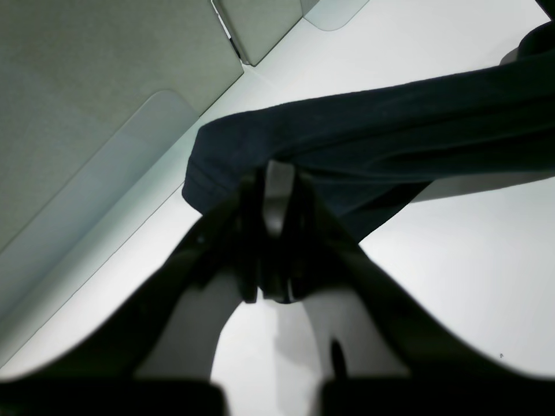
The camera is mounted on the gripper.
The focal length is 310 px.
Distance, the white table located at [499, 277] to the spot at [227, 97]? Answer: Approximately 0.43 meters.
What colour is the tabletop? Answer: White.
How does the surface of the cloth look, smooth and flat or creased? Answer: The cloth has long creases and folds running along it.
What is the distance between the camera and the white table located at [499, 277]? Answer: Approximately 0.35 meters.
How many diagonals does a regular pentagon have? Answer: A regular pentagon has five diagonals.
i need the depth for the spot at [429, 272] Answer: Approximately 0.37 meters.
How far does the grey floor located at [8, 116] lie from the point of view of this shot? Answer: Approximately 0.30 meters.
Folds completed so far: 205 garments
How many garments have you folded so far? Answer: You have folded 205 garments so far.
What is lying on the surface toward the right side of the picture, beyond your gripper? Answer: It is a piece of folded or bunched fabric.
